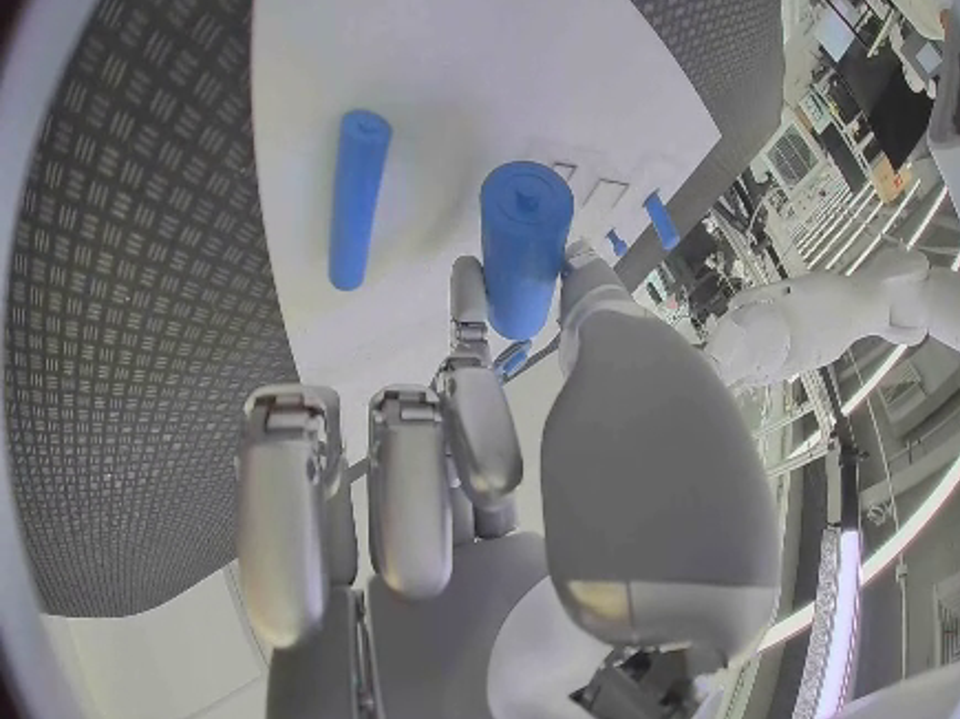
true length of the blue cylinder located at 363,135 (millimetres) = 50
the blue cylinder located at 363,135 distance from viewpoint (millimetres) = 63
